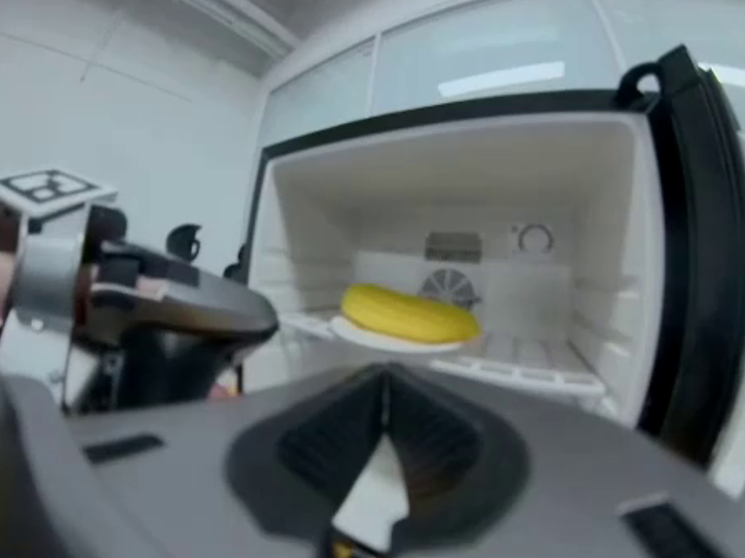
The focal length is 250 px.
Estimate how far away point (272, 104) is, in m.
1.683
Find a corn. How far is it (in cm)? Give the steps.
Pixel: (372, 307)
Edge pixels: (342, 299), (475, 335)
Span in the image = √((475 − 342)² + (335 − 299)²) = 138 px
Physical span ≈ 14.8 cm
Distance = focal length × physical span / span in the image = 250 × 14.8 / 138 = 26.8 cm
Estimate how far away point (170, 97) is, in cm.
131.0
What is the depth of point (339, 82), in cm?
128.6
